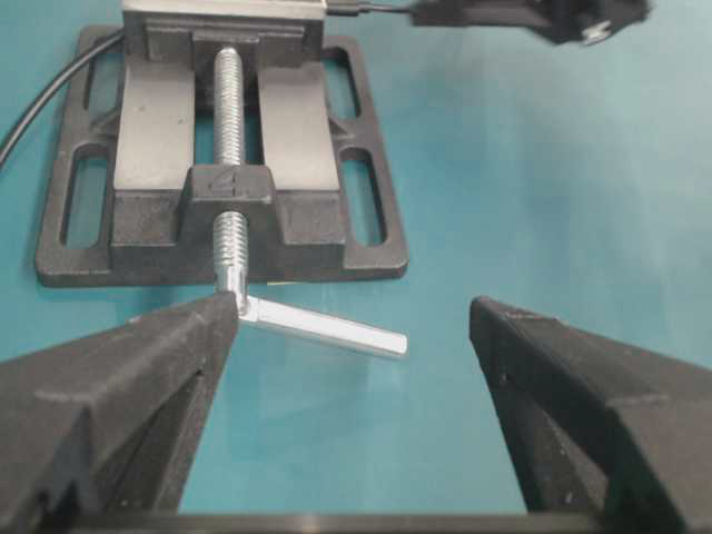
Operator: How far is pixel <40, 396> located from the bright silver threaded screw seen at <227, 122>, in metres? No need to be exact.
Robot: 0.25m
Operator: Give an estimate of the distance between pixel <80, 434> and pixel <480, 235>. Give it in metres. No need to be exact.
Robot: 0.29m
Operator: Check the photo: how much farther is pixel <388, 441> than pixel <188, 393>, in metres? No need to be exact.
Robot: 0.14m
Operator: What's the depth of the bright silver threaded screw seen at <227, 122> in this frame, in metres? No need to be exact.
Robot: 0.33m
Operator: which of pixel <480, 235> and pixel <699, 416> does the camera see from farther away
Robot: pixel <480, 235>
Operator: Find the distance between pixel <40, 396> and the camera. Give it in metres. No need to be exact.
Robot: 0.09m
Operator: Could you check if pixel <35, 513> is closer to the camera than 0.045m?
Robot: no
